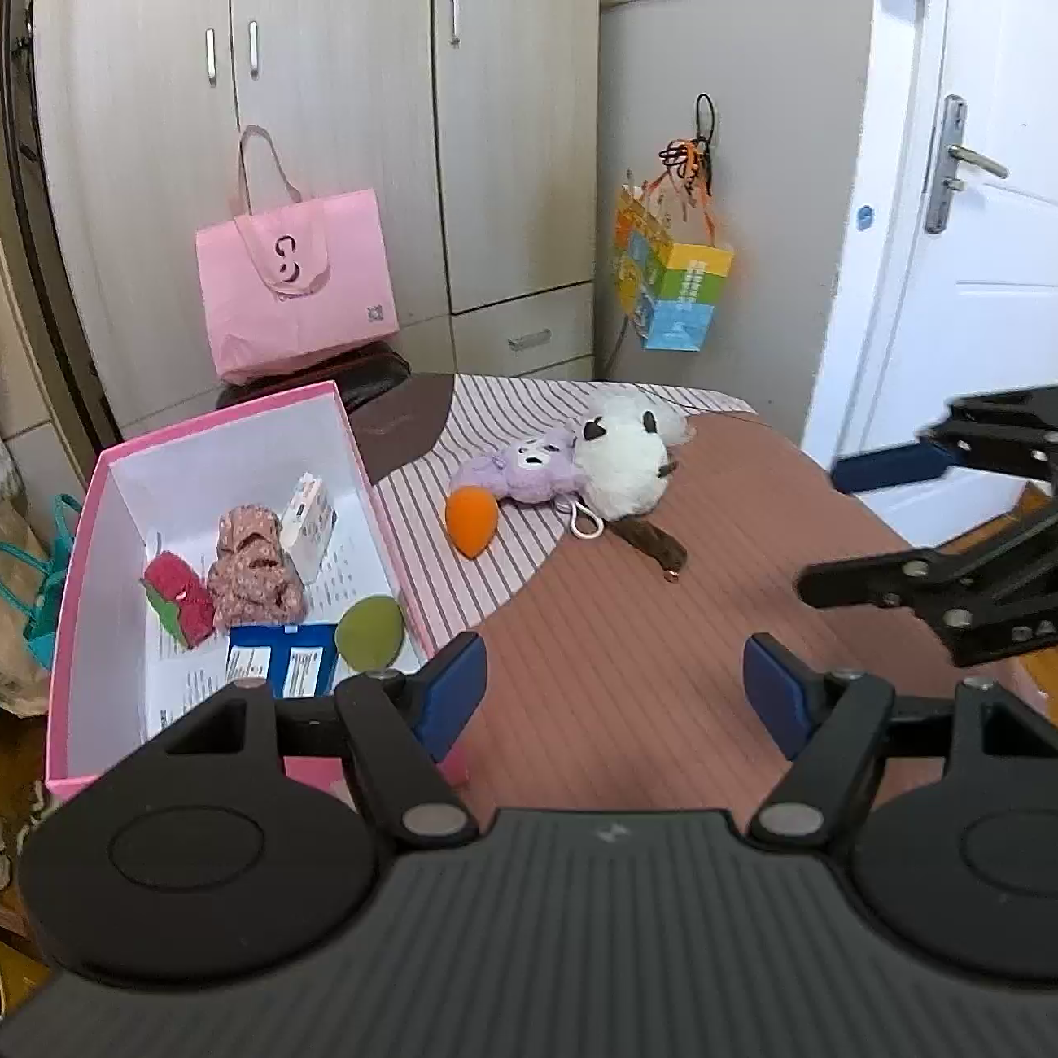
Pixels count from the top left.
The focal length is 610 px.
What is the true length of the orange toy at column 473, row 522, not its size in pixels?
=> 55 mm
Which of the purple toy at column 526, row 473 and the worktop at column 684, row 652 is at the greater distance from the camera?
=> the purple toy
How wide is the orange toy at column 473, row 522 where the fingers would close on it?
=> 39 mm
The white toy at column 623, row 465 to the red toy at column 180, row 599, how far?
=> 332 mm
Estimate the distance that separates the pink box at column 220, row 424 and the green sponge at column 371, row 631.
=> 204 mm
